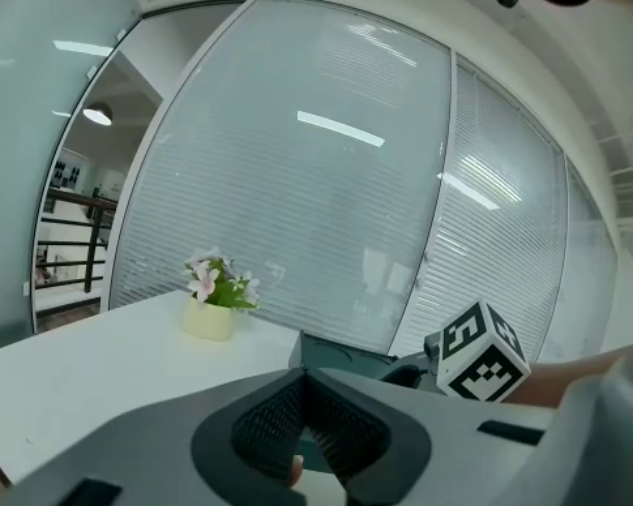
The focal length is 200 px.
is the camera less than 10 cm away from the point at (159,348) Nope
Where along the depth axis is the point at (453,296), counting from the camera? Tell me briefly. The estimated depth of the point at (453,296) from the camera is 67 cm.
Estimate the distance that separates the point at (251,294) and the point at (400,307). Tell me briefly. Straight-line distance, the point at (251,294) to the point at (400,307): 50 cm.
